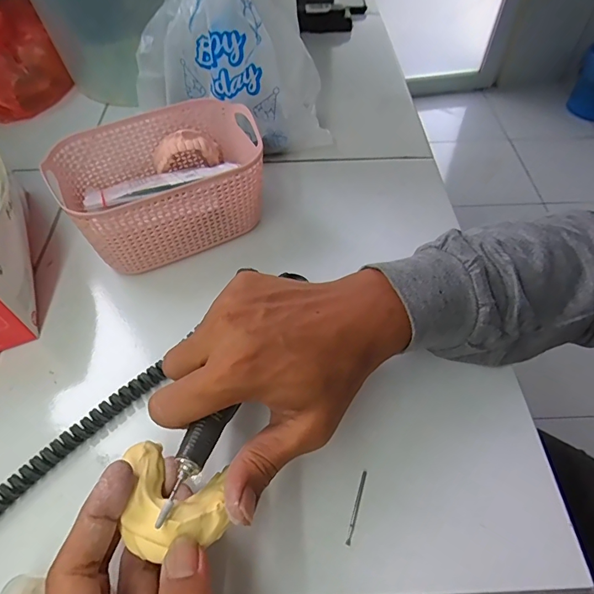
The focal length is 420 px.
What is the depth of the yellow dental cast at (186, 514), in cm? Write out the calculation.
Edge pixels: (157, 443), (157, 564)
Physical size ≈ 6.5 cm
Size in the image = 564 − 443 = 121 px
Distance from the camera = focal length × physical size ÷ size in the image = 420 × 6.5 ÷ 121 = 22.6 cm
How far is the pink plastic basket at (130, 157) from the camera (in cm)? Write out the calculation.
Edge pixels: (60, 207), (262, 139)
Physical size ≈ 19.6 cm
Size in the image = √((262 − 60)² + (207 − 139)²) = 213 px
Distance from the camera = focal length × physical size ÷ size in the image = 420 × 19.6 ÷ 213 = 38.6 cm
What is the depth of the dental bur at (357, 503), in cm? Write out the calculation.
Edge pixels: (365, 470), (347, 546)
Physical size ≈ 5.0 cm
Size in the image = √((365 − 347)² + (546 − 470)²) = 78 px
Distance from the camera = focal length × physical size ÷ size in the image = 420 × 5.0 ÷ 78 = 26.9 cm
